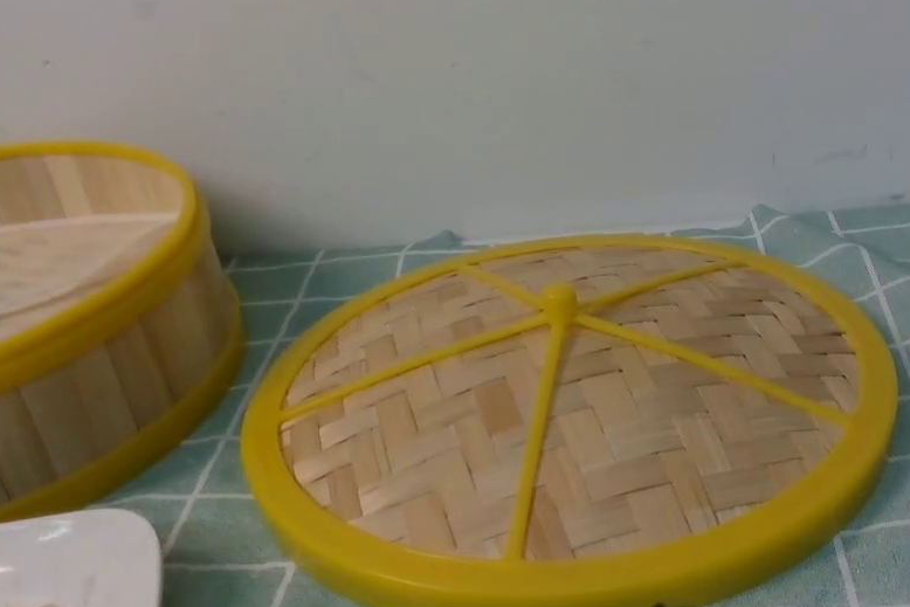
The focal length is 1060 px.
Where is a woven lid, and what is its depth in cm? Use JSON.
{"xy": [562, 419], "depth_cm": 38.2}
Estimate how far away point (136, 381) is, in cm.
41.8
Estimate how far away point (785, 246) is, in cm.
52.4
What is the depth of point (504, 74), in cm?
52.4
